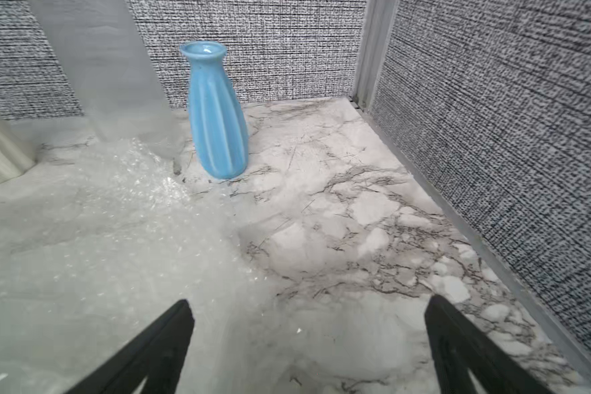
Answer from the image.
(1) In the wrist camera image, does the gripper need to move up or down to point straight at the blue vase @ (218, 124)?
(A) down
(B) up
Solution: (B) up
(2) Compute the depth of the blue vase @ (218, 124) in camera coordinates.
(A) 0.033 meters
(B) 0.219 meters
(C) 0.117 meters
(D) 0.062 meters
Solution: (B) 0.219 meters
(3) Relative to the gripper, how far over to the left or right is the blue vase @ (218, 124)?
(A) right 0.083 meters
(B) left 0.083 meters
Solution: (B) left 0.083 meters
